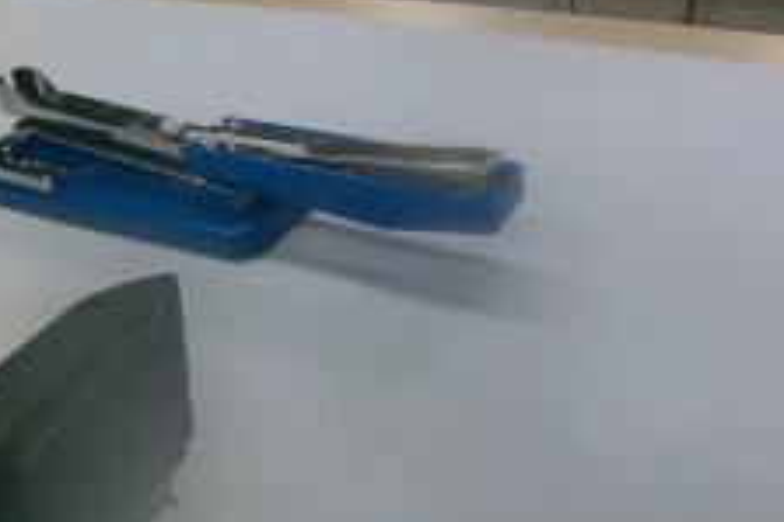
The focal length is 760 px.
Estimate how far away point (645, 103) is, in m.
0.334
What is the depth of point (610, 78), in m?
0.357
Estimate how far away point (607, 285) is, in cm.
23.2
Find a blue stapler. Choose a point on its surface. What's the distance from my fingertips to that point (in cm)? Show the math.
Where the fingertips would meet: pixel (503, 302), depth ≈ 11.2 cm
Blue stapler: pixel (201, 187), depth ≈ 25.7 cm
Forward = object depth - fingertip depth = 25.7 - 11.2 = 14.5 cm
Right of the fingertips ≈ -9.1 cm
Down from the fingertips ≈ -3.0 cm
Straight-line distance = sqrt(forward^2 + right^2 + down^2) = sqrt(14.5^2 + (-9.1)^2 + (-3.0)^2) = 17.4 cm
